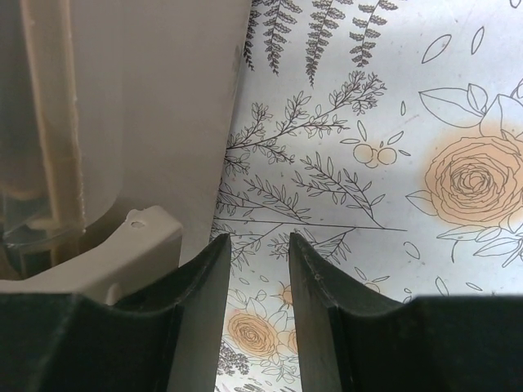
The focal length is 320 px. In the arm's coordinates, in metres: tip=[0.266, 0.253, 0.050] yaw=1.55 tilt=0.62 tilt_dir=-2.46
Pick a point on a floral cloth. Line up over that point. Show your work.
Floral cloth: pixel (374, 144)
Spot straight below the gripper: (285, 212)
Offset right in the image ~ 0.041 m
Offset up in the image ~ 0.043 m
Image right, in the arm's axes = (cos(yaw), sin(yaw)) = (cos(1.55), sin(1.55)) = (0.021, 1.000)
Image up, in the arm's axes = (-sin(yaw), cos(yaw)) = (-1.000, 0.021)
Move = offset right * image right + offset up * image up = 0.041 * (0.021, 1.000) + 0.043 * (-1.000, 0.021) = (-0.042, 0.042) m
Target = tip + move = (0.266, 0.253) + (-0.042, 0.042) = (0.224, 0.295) m
Distance to move = sqrt((-0.042)**2 + 0.042**2) = 0.059 m
Lined up before moving (within 0.02 m)? 0.059 >= 0.02, so no
